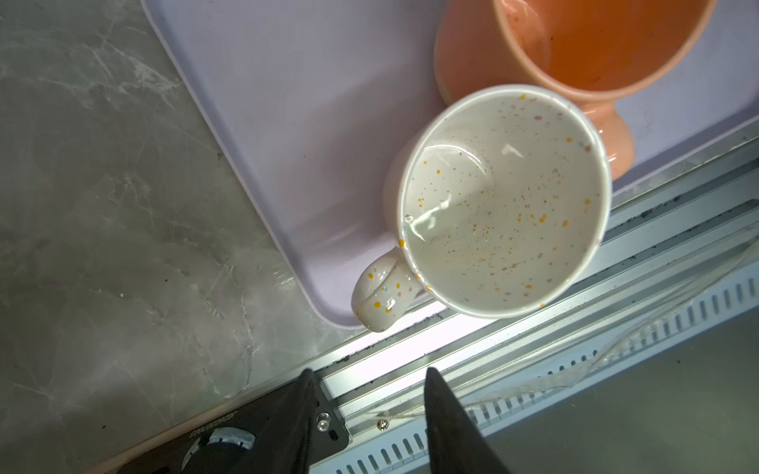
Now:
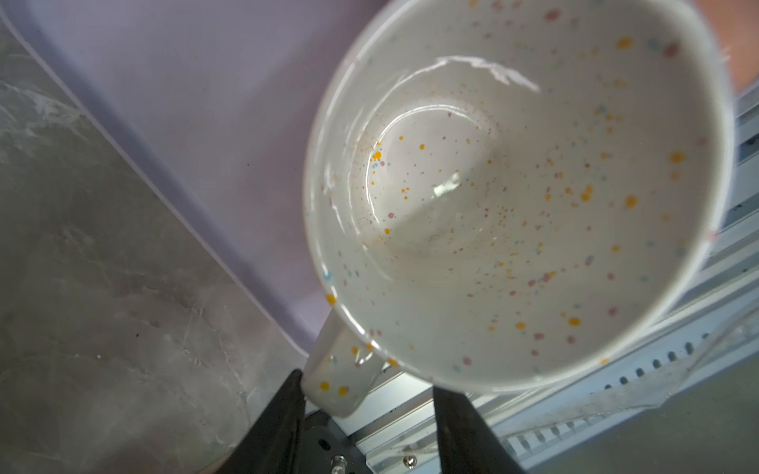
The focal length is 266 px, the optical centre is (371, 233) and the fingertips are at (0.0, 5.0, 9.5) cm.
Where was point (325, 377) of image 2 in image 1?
[379, 299]
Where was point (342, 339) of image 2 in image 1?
[393, 274]
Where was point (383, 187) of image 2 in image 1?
[407, 195]
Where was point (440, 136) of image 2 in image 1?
[451, 167]
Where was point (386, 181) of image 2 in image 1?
[409, 191]
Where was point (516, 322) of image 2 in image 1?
[494, 287]
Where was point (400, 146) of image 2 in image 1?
[423, 168]
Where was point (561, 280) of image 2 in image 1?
[523, 267]
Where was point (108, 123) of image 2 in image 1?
[202, 100]
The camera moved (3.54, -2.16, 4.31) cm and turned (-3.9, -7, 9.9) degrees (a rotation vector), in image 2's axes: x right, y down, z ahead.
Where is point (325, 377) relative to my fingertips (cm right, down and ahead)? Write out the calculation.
In image 1: (379, 299)
Lens distortion: small
Corrected for the turn = (379, 299) rotated by (3.9, 7, -9.9) degrees = (421, 276)
Parallax in y = 276 − 377 = -101 px
Pixels from centre = 276 − 233 = 43 px
Depth = (focal length × move down − pixels from centre × move ahead) ÷ parallax = (266 × (-2.16) − 43 × 4.31) ÷ (-101) = (-574.56 − 185.33) ÷ (-101) = -759.89 ÷ (-101) = 7.5 cm
Right of the camera ≈ -1.3 cm
Down from the camera ≈ 3.8 cm
From the fingertips = (right, down, depth) − fingertips = (-1.3, 3.8, 7.5) − (0.0, 5.0, 9.5) = (-1.3, -1.2, -2.0) cm
Between the fingers? no
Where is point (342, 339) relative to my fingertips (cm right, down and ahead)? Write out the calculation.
In image 1: (393, 274)
Lens distortion: small
Corrected for the turn = (393, 274) rotated by (3.9, 7, -9.9) degrees = (431, 249)
Parallax in y = 249 − 339 = -90 px
Pixels from centre = 249 − 233 = 16 px
Depth = (focal length × move down − pixels from centre × move ahead) ÷ parallax = (266 × (-2.16) − 16 × 4.31) ÷ (-90) = (-574.56 − 68.96) ÷ (-90) = -643.52 ÷ (-90) = 7.2 cm
Right of the camera ≈ -0.8 cm
Down from the camera ≈ 2.7 cm
From the fingertips = (right, down, depth) − fingertips = (-0.8, 2.7, 7.2) − (0.0, 5.0, 9.5) = (-0.8, -2.3, -2.3) cm
Between the fingers? no
